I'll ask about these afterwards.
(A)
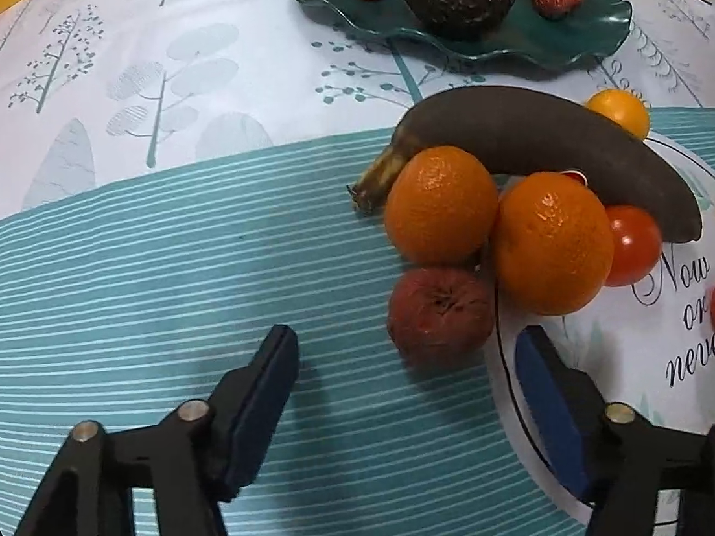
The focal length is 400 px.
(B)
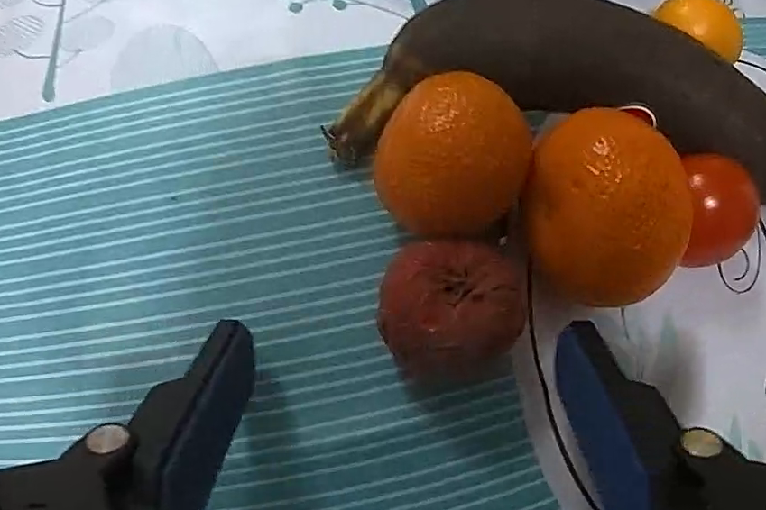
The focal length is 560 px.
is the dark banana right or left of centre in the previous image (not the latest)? right
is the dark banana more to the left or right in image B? right
